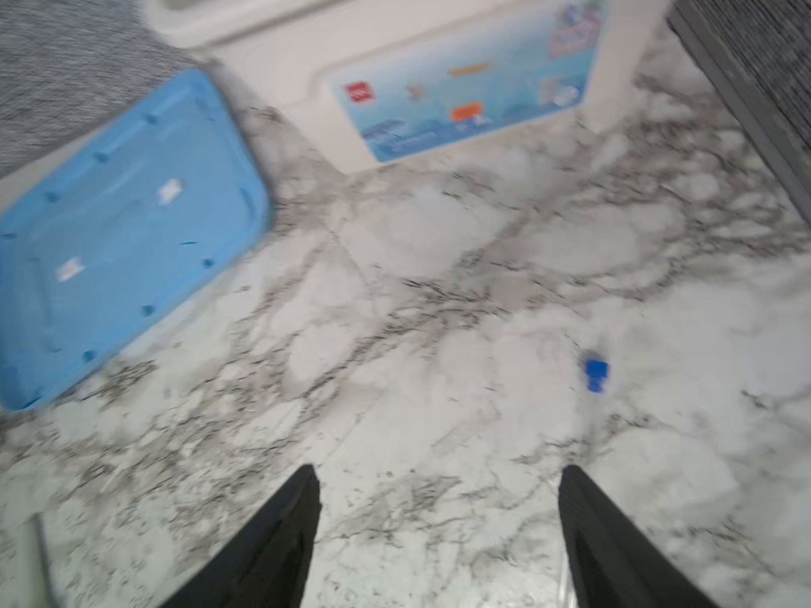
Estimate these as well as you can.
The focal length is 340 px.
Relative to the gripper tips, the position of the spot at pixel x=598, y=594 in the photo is lower.
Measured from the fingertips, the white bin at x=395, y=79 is 22.6 cm away.
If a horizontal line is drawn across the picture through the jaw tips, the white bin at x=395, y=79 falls above it.
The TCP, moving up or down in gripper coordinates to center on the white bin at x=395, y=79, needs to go 10.4 cm up.
